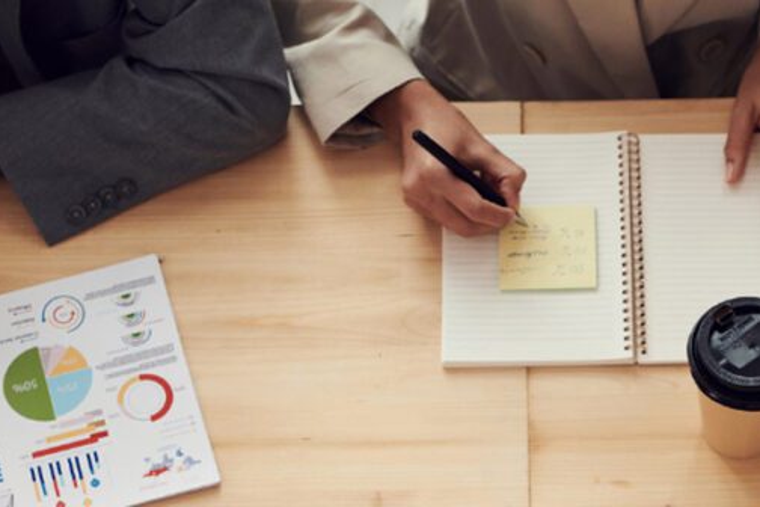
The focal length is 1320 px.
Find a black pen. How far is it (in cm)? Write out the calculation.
Pixel: (462, 172)
Edges: (413, 132), (525, 221)
Size in the image = √((525 − 413)² + (221 − 132)²) = 143 px
Actual size ≈ 11.5 cm
Depth = focal length × actual size ÷ size in the image = 1320 × 11.5 ÷ 143 = 106.2 cm
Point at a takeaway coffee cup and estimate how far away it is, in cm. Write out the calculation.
Pixel: (747, 373)
Edges: (738, 456), (756, 298)
Size in the image = √((756 − 738)² + (456 − 298)²) = 159 px
Actual size ≈ 10.6 cm
Depth = focal length × actual size ÷ size in the image = 1320 × 10.6 ÷ 159 = 88.0 cm
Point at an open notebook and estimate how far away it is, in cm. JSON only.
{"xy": [635, 254], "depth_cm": 109.3}
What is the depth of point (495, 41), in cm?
131.5
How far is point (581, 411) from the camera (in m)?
1.041
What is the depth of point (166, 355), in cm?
106.3
